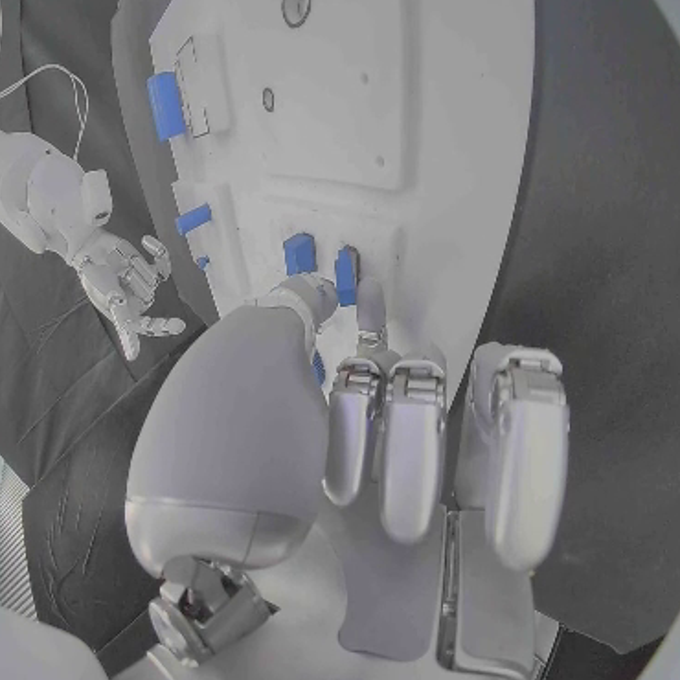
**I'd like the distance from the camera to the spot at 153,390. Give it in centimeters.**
98.6 centimeters

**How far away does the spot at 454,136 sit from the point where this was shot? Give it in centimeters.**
8.7 centimeters

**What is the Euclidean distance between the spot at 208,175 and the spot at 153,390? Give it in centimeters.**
113.0 centimeters

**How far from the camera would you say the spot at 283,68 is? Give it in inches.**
4.3 inches

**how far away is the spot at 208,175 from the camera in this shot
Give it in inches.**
8.9 inches

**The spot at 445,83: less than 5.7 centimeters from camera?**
no

